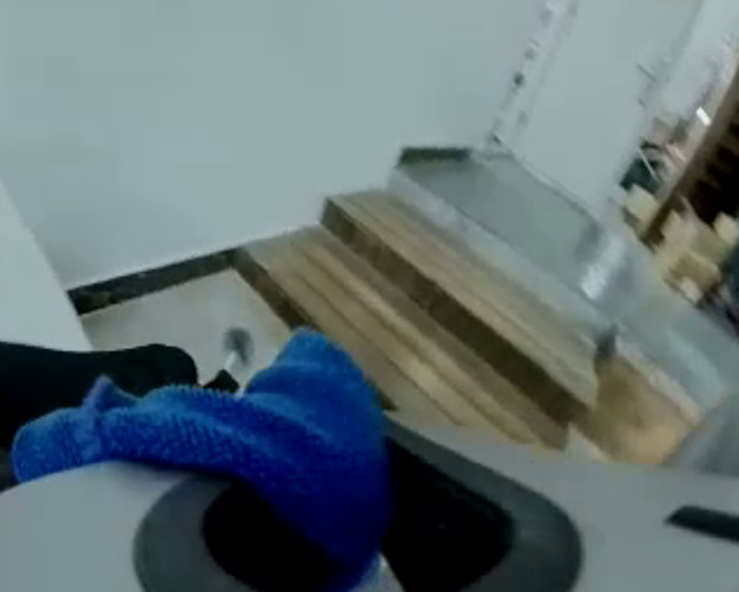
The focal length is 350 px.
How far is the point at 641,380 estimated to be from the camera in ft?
3.045

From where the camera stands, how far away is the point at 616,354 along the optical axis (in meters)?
0.986

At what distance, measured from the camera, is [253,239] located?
1.019m

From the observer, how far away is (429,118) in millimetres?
1283

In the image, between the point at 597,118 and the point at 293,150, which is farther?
the point at 597,118

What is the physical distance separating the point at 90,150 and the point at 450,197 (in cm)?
120.8

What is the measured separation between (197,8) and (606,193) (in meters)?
2.877

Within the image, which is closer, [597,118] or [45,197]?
[45,197]

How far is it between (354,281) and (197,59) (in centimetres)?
71.5

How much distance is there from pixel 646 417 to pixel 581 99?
232.2 cm

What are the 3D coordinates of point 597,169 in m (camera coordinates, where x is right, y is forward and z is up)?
(1.745, 2.328, 0.901)

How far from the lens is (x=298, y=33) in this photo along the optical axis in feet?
2.065

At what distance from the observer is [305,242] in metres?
1.112

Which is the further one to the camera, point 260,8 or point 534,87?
point 534,87

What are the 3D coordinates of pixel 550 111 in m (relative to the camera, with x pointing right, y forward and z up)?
(1.438, 2.358, 1.387)

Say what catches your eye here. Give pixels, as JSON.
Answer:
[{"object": "blue cloth", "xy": [239, 434]}]

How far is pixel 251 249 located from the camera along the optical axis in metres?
0.996

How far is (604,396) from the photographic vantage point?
1008 millimetres
